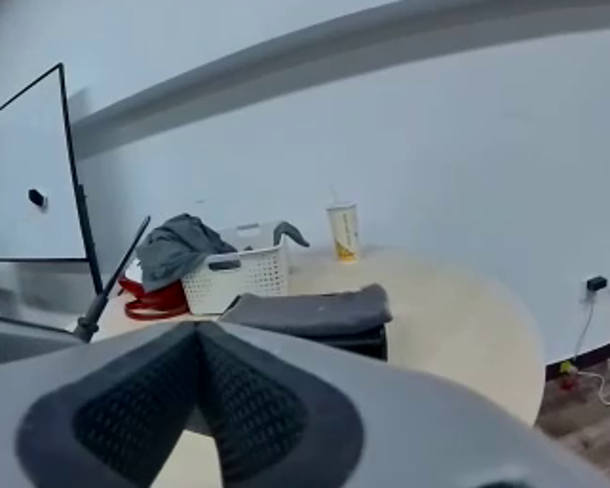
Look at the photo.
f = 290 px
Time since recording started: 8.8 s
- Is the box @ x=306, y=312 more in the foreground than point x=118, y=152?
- yes
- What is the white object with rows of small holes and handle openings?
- A plastic basket.
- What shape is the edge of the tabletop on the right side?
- The edge of the tabletop is rounded there.
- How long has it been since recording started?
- 8.8 seconds
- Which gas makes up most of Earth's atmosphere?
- Nitrogen
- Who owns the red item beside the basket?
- Can't tell from the photo.
